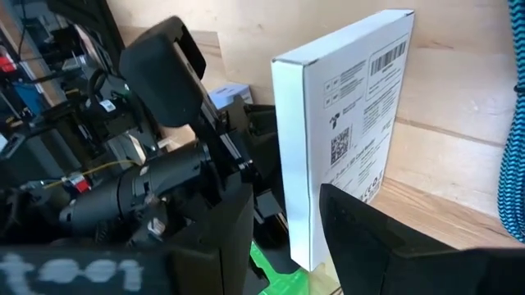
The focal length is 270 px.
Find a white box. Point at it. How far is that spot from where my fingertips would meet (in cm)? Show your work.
Where the fingertips would meet: pixel (288, 196), depth ~ 11.0 cm
White box: pixel (338, 77), depth ~ 9.4 cm
Forward = object depth - fingertip depth = 9.4 - 11.0 = -1.6 cm
Right of the fingertips ~ 1.6 cm
Down from the fingertips ~ -4.5 cm
Total distance = sqrt(forward**2 + right**2 + down**2) = sqrt((-1.6)**2 + 1.6**2 + (-4.5)**2) = 5.0 cm
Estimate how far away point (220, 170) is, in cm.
15.1
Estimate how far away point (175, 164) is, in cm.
15.9
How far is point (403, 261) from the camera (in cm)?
5.4
